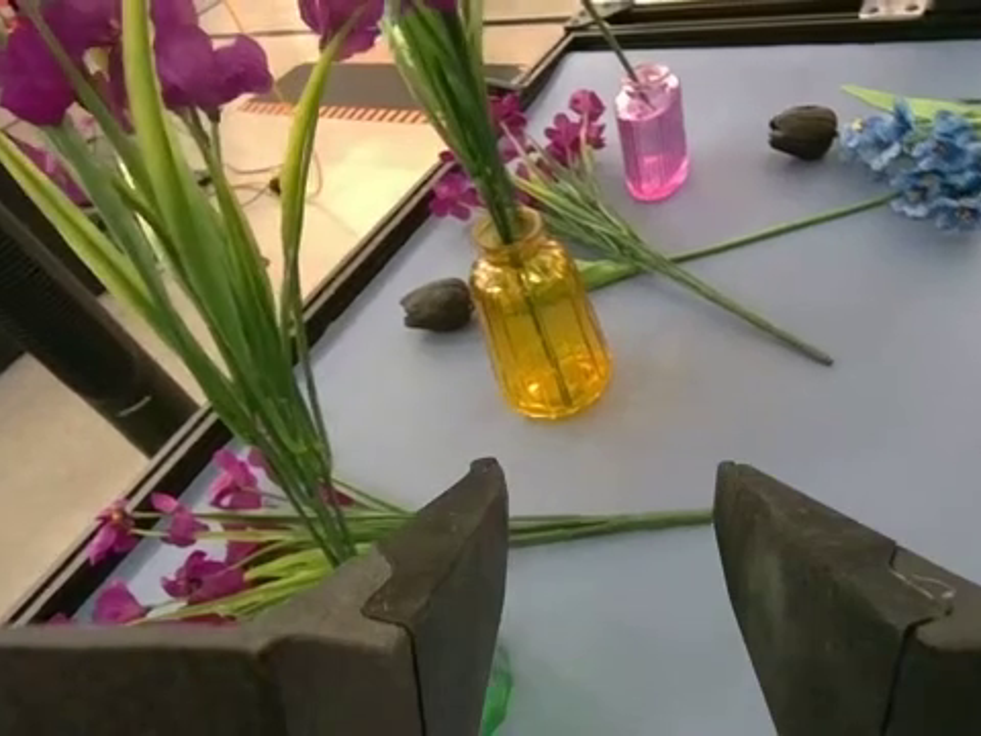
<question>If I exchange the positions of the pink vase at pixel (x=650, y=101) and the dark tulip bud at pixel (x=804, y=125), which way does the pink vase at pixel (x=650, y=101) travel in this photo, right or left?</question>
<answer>right</answer>
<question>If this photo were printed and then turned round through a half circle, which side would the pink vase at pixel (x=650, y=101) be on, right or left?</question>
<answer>left</answer>
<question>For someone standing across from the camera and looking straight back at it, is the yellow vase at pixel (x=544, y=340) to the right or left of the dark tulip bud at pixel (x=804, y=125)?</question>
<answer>right</answer>
